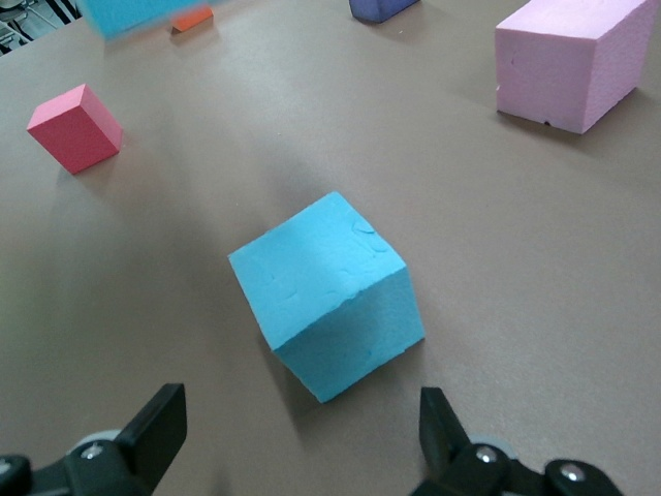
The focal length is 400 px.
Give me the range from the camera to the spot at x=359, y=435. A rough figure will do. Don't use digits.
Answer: seventeen centimetres
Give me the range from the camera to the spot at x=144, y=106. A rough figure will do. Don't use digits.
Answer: fifty centimetres
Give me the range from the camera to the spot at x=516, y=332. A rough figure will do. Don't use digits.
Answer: eighteen centimetres
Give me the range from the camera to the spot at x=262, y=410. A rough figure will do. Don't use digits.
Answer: twenty centimetres
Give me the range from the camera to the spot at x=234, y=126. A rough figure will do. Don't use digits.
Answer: thirty-nine centimetres
